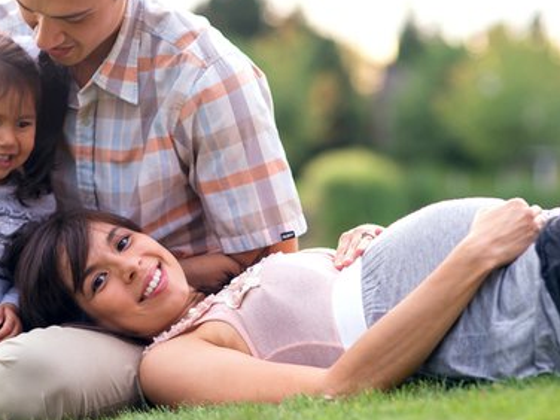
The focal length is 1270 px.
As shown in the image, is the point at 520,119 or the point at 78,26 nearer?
the point at 78,26

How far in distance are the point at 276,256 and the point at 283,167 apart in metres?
0.67

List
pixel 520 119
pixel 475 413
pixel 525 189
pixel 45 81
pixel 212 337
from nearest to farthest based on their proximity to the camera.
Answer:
pixel 475 413
pixel 212 337
pixel 45 81
pixel 525 189
pixel 520 119

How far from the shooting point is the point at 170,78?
17.3 feet

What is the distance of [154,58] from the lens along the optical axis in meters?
5.33

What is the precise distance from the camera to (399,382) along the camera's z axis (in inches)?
166

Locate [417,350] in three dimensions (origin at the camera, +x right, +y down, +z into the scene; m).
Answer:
(0.45, 0.46, 4.14)

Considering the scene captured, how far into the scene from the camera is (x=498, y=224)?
4202 mm

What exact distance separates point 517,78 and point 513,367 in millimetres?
44776

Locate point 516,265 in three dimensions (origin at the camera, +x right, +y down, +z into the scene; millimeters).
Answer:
(766, 181, 4152)

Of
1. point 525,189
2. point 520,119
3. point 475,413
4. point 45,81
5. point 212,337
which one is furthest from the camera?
point 520,119

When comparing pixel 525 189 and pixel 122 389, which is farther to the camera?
pixel 525 189

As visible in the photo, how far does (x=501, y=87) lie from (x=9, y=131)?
144ft

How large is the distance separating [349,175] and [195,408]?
26000 millimetres

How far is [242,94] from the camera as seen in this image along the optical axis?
17.4 ft

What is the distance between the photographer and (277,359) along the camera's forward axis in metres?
4.53

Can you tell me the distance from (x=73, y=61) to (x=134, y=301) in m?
1.08

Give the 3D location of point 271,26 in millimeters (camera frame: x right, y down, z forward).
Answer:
(-372, -8386, 57581)

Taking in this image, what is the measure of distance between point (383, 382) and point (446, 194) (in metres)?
24.4

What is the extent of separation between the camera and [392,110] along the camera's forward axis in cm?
5448

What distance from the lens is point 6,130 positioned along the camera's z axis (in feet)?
17.2

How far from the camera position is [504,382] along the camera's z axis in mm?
4086

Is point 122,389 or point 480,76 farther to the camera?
point 480,76
